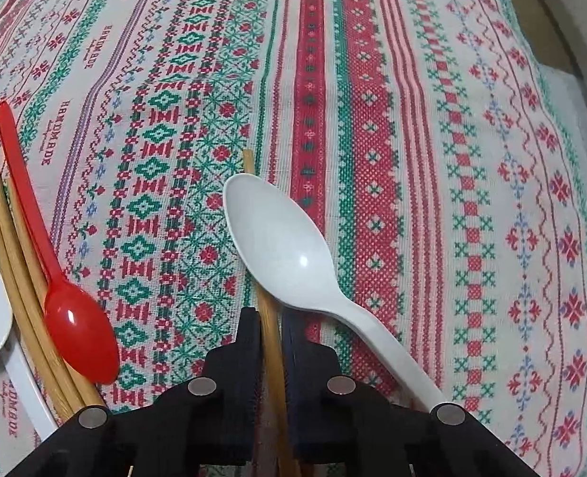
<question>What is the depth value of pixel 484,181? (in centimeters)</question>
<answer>12.6 cm from the camera.</answer>
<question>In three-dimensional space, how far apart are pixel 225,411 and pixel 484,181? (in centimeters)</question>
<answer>approx 13.3 cm</answer>
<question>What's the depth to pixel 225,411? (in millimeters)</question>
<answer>69 mm from the camera.</answer>
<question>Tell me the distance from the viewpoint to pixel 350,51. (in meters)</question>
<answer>Depth: 0.140 m.</answer>
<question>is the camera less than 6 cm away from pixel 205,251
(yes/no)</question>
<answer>no</answer>
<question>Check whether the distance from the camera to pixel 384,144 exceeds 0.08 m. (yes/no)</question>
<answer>yes</answer>
